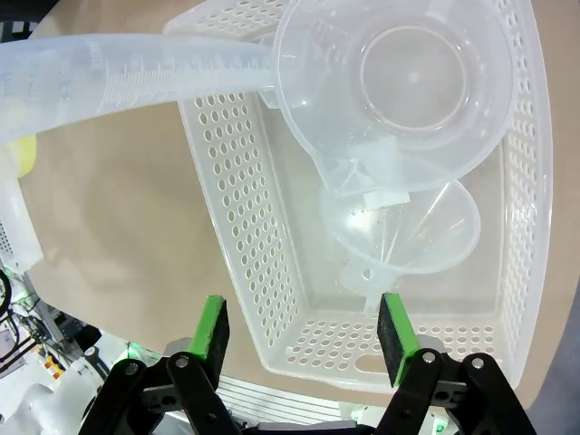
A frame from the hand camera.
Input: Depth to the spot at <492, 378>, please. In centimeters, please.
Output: The depth is 8.0 cm.
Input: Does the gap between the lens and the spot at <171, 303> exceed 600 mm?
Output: no
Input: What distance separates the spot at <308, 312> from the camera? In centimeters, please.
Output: 32.4 cm or so.
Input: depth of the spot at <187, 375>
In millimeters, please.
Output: The camera is 88 mm from the spot at <187, 375>.
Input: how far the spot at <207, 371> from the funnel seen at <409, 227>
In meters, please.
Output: About 0.200 m.
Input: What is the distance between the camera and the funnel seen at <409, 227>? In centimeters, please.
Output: About 25.3 cm.
